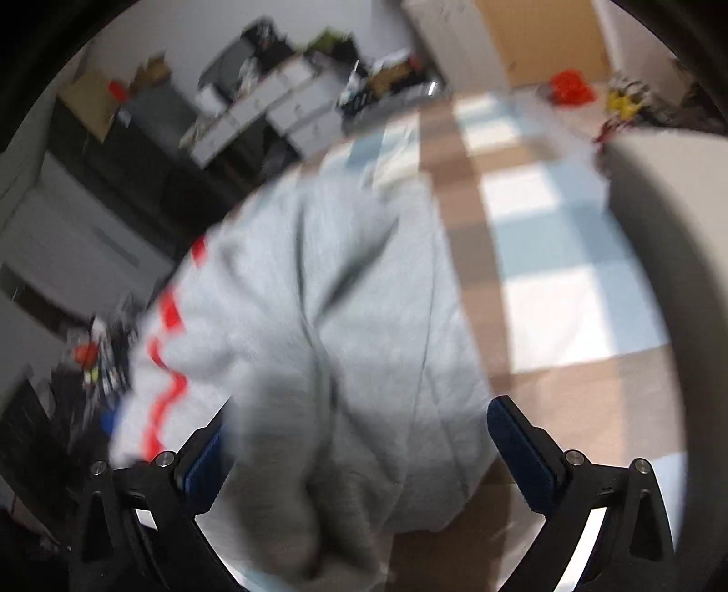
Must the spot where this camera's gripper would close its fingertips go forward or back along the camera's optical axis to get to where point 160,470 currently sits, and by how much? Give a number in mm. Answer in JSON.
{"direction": "back", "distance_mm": 77}

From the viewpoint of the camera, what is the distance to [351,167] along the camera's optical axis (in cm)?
39.4

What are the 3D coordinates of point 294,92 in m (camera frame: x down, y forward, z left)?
(-1.045, 1.005, 0.360)

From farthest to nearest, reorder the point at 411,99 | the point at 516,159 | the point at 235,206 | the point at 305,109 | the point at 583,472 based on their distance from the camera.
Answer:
1. the point at 235,206
2. the point at 305,109
3. the point at 411,99
4. the point at 516,159
5. the point at 583,472

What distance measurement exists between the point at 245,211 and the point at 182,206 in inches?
63.61

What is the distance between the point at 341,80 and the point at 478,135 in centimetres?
133.3

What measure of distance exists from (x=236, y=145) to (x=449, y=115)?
1727 mm

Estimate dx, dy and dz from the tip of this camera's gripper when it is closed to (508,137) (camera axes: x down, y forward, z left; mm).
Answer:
(-236, 119, -158)

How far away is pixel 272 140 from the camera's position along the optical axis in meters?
1.399

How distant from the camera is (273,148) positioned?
1.414 metres

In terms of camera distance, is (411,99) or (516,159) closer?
(516,159)

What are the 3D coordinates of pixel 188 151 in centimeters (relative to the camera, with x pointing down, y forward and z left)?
(-97.8, 124.4, 110.4)

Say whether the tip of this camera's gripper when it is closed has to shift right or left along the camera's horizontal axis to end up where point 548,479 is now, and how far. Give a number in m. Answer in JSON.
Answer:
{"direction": "right", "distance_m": 0.047}

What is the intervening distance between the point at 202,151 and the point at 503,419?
5.934ft

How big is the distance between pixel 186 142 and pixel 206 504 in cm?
189.9

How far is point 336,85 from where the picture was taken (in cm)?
107.2

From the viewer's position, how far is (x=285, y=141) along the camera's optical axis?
53.89 inches

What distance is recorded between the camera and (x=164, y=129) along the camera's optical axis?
109.6 cm

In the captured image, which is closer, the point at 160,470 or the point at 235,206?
the point at 160,470

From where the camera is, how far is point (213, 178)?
1.461 m

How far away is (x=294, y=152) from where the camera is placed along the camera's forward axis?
140.0 centimetres

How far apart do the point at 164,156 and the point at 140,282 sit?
166.4 cm

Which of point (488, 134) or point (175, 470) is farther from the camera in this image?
point (488, 134)

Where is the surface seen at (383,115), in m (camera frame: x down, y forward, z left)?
(-0.768, 0.909, -0.056)

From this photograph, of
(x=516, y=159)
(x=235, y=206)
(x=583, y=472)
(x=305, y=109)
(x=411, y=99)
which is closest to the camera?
(x=583, y=472)

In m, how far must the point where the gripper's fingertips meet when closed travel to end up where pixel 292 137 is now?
1.514

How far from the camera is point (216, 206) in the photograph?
5.267ft
